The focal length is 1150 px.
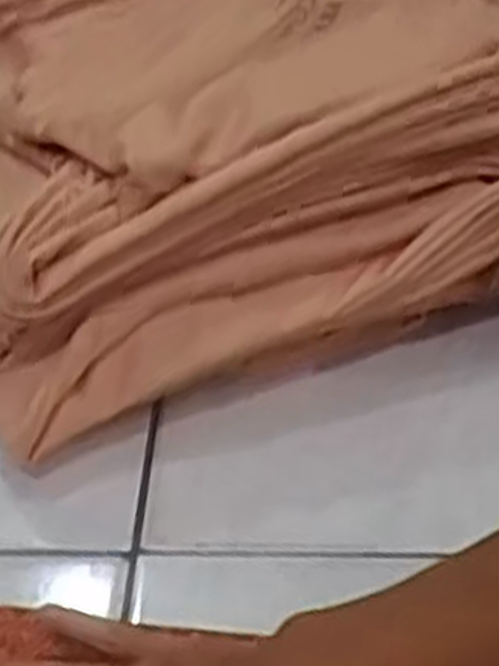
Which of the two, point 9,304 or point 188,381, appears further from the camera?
point 188,381

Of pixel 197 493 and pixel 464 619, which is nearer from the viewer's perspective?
pixel 464 619

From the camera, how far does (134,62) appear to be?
837 millimetres

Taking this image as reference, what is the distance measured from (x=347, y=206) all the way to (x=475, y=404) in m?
0.141

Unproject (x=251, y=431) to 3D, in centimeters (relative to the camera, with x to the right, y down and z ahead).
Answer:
(0.1, 5.7, 65.5)

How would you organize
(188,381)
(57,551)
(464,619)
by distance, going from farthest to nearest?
1. (188,381)
2. (57,551)
3. (464,619)

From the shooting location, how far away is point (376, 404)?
0.668 metres

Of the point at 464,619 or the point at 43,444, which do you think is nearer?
the point at 464,619

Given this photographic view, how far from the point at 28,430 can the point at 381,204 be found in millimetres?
229

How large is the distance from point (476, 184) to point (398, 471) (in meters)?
0.164

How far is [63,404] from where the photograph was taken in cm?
63.4

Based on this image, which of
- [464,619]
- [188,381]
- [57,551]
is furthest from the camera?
[188,381]

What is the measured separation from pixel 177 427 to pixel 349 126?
0.631ft

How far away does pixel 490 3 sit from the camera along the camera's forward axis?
2.305ft

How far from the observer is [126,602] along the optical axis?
0.573m

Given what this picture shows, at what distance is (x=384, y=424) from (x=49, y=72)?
371mm

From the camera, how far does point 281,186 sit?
2.024ft

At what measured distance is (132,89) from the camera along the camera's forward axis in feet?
2.786

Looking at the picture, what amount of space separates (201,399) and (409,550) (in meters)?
0.154

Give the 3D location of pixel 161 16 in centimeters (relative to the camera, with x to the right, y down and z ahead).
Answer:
(-5.8, -21.0, 80.6)

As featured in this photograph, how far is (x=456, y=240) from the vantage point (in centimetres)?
65.1

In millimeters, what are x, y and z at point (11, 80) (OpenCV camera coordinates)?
(-169, -178, 858)

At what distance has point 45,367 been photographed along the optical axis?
24.62 inches
